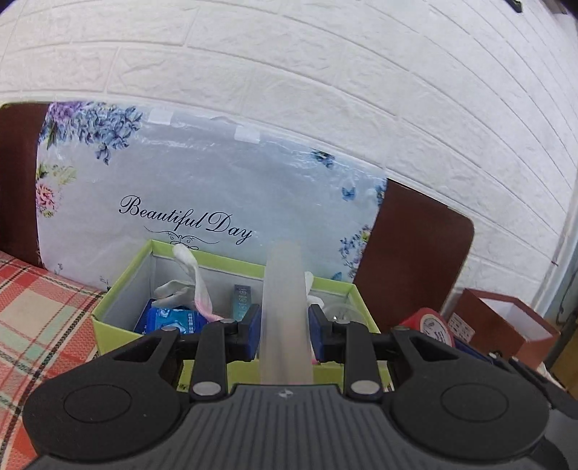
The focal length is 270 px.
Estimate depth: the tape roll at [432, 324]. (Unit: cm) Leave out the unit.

15.6

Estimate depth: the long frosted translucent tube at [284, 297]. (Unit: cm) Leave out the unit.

14.9

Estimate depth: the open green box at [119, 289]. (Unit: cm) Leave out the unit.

22.2

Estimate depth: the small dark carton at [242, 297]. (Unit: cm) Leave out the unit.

32.6

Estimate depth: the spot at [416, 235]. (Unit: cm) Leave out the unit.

36.8

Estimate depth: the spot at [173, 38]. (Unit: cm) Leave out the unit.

24.6

